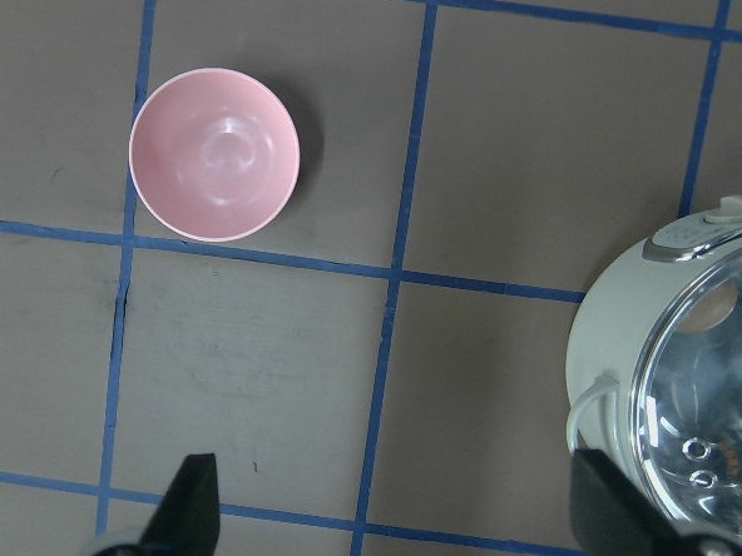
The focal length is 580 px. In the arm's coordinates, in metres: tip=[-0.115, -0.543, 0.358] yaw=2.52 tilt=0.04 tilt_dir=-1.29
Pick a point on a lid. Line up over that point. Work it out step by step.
Lid: pixel (687, 390)
Spot straight below the gripper: (370, 288)
Error right in the picture ≈ 0.258 m
Error up in the picture ≈ -0.080 m
Picture right, in the arm's axes = (cos(yaw), sin(yaw)) = (cos(2.52), sin(2.52)) = (-0.813, 0.582)
Picture up, in the arm's axes = (-sin(yaw), cos(yaw)) = (-0.582, -0.813)
Move = error right × picture right + error up × picture up = 0.258 × (-0.813, 0.582) + (-0.080) × (-0.582, -0.813) = (-0.163, 0.215) m
Goal = tip + move = (-0.115, -0.543) + (-0.163, 0.215) = (-0.278, -0.328) m
Length of the move = √((-0.163)² + 0.215²) = 0.270 m
Lined up to begin with (within 0.02 m)? 0.270 ≥ 0.02, so no
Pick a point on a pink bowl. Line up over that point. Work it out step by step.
Pink bowl: pixel (213, 143)
Spot straight below the gripper: (370, 288)
Error right in the picture ≈ -0.135 m
Error up in the picture ≈ 0.130 m
Picture right, in the arm's axes = (cos(yaw), sin(yaw)) = (cos(2.52), sin(2.52)) = (-0.813, 0.582)
Picture up, in the arm's axes = (-sin(yaw), cos(yaw)) = (-0.582, -0.813)
Move = error right × picture right + error up × picture up = -0.135 × (-0.813, 0.582) + 0.130 × (-0.582, -0.813) = (0.034, -0.184) m
Goal = tip + move = (-0.115, -0.543) + (0.034, -0.184) = (-0.081, -0.727) m
Length of the move = √(0.034² + (-0.184)²) = 0.187 m
Lined up to begin with (within 0.02 m)? 0.187 ≥ 0.02, so no
